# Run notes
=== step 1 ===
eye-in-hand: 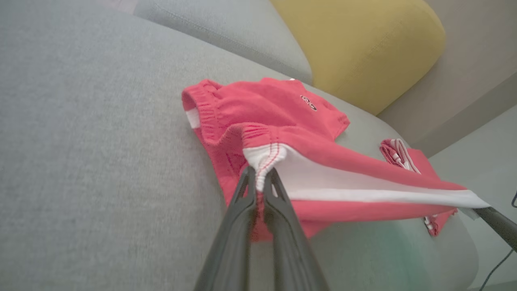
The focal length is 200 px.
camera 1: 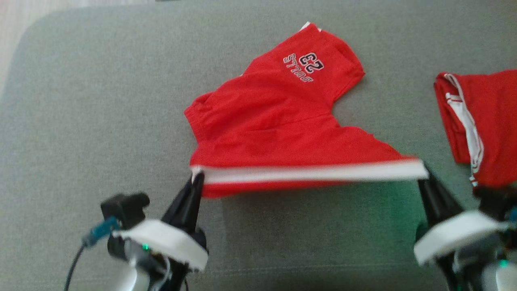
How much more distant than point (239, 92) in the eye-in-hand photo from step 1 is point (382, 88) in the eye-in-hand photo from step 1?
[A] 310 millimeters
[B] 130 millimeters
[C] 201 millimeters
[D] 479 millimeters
[D] 479 millimeters
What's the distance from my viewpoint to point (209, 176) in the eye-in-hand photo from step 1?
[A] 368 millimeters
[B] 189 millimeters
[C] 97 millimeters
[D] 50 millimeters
[B] 189 millimeters
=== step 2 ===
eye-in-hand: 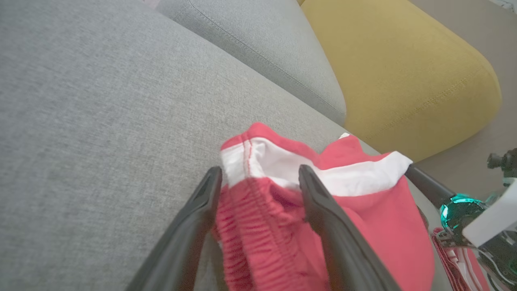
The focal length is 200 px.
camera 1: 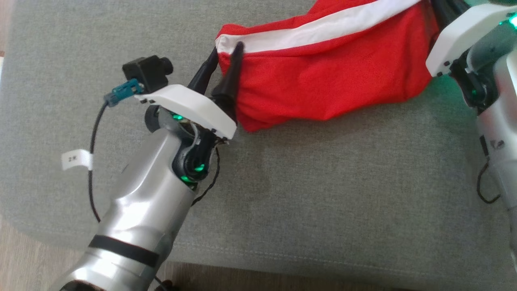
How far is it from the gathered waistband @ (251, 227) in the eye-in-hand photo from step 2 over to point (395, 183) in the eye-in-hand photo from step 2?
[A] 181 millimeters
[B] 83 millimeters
[A] 181 millimeters
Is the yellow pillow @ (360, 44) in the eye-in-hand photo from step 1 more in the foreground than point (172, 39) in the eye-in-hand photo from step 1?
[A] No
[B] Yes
[A] No
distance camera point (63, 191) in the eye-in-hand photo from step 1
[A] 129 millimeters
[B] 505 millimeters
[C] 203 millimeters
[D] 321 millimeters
[A] 129 millimeters
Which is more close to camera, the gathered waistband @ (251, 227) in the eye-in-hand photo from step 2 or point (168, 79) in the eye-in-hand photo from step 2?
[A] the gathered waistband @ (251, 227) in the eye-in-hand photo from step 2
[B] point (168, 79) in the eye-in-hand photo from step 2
[A] the gathered waistband @ (251, 227) in the eye-in-hand photo from step 2
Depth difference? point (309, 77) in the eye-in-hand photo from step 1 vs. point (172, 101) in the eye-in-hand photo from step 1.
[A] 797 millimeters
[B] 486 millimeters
[B] 486 millimeters
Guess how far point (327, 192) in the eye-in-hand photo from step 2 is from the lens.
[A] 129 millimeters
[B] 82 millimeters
[B] 82 millimeters
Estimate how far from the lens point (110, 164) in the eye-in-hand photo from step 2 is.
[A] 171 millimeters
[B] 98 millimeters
[B] 98 millimeters
